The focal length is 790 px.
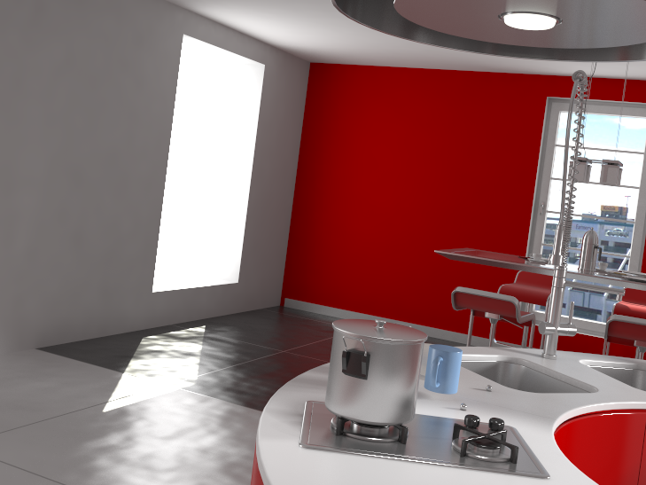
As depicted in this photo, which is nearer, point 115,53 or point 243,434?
point 243,434

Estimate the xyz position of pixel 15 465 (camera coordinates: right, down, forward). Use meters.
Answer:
(-1.30, 0.95, 3.40)

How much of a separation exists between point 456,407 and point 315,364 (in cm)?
414

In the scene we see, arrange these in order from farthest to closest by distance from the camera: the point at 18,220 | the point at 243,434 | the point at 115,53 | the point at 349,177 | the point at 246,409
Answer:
1. the point at 349,177
2. the point at 115,53
3. the point at 18,220
4. the point at 246,409
5. the point at 243,434

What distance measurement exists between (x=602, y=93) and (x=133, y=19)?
4.10 meters

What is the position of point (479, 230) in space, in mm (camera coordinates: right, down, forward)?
(1492, -111, 7460)

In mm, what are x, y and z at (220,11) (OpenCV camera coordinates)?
(-819, -1834, 6186)

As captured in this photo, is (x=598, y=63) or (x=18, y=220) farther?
(x=598, y=63)

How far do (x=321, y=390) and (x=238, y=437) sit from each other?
2408mm

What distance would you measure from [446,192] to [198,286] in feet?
8.29

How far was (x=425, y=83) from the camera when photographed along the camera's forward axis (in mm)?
7672

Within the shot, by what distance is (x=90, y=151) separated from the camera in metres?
5.55

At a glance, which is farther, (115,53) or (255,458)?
(115,53)

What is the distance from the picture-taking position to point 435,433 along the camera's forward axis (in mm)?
1594

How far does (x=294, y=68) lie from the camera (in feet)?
26.1

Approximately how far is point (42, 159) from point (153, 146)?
3.71 ft

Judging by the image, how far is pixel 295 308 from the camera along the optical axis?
8.32 meters

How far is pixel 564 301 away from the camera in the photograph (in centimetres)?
725

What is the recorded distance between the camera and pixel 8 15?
15.5ft

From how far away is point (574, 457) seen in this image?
6.51ft

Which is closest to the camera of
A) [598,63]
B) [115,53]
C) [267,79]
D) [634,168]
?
[115,53]

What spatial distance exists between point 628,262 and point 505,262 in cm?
250

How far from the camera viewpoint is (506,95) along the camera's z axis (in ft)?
24.0
